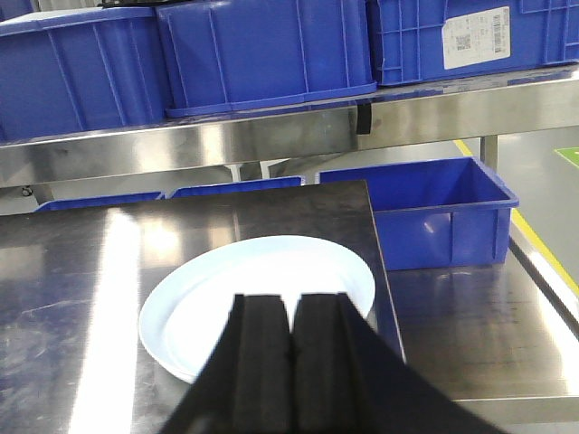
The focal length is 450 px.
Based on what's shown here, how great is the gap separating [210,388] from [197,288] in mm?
326

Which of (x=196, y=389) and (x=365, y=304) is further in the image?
(x=365, y=304)

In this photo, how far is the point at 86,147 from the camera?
60.3 cm

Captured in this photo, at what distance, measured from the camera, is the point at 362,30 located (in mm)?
698

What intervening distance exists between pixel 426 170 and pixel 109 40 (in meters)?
0.906

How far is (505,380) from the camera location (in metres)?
0.782

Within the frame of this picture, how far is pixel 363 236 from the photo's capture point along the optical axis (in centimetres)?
45.9

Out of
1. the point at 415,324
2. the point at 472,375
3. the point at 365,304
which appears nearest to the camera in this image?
the point at 365,304

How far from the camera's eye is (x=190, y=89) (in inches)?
29.88

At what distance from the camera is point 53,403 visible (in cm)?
30.1

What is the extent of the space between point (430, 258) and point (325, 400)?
1131 millimetres

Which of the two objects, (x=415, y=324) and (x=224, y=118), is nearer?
(x=224, y=118)

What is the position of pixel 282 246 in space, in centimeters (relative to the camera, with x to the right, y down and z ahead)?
(-0.6, 4.4, 43.0)

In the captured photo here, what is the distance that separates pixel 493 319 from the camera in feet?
3.081

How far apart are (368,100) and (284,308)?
18.24 inches

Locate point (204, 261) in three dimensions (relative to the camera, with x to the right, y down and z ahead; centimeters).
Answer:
(-7.8, 5.7, 42.0)

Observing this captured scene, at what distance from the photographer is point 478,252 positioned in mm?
1122

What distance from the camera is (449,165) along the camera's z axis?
1.258m

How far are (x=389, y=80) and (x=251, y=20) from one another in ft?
0.769

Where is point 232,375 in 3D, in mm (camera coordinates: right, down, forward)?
(-11, 33, 85)

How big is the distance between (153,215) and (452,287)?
2.507 ft

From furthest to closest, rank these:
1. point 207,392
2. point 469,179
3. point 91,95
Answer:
point 469,179 → point 91,95 → point 207,392

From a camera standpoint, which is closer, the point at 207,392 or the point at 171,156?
the point at 207,392
